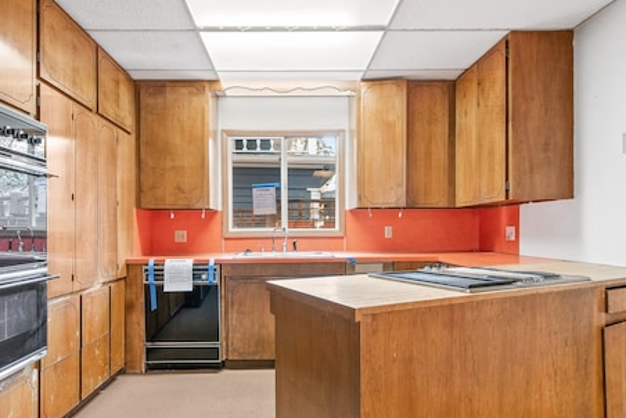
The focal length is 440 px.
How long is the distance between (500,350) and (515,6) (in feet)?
6.47

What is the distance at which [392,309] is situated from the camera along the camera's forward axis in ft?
4.36

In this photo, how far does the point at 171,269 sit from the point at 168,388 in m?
0.84

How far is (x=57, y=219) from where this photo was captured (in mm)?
2274

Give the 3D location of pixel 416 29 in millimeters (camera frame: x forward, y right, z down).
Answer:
(2863, 652, -1148)

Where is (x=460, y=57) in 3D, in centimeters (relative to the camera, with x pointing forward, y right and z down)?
(336, 109, -113)

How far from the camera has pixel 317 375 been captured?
1.50 metres

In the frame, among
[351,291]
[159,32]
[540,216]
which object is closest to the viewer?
[351,291]

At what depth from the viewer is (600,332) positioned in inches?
73.4

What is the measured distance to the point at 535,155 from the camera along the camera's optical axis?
2919 millimetres

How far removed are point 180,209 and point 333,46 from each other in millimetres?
1881

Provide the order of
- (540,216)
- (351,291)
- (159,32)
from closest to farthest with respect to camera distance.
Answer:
1. (351,291)
2. (159,32)
3. (540,216)

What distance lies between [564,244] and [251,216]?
8.38ft

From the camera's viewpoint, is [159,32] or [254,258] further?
[254,258]

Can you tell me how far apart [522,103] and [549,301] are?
64.7 inches

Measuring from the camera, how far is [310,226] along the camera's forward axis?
4286mm

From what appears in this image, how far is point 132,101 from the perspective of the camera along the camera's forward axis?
3584 millimetres

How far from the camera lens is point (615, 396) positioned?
1.90 metres

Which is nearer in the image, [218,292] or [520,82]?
[520,82]

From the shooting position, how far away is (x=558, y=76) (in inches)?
115

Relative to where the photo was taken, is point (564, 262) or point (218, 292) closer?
point (564, 262)

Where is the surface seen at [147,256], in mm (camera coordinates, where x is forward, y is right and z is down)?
(3685, -1417, 407)

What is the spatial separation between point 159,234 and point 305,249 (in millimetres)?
1363
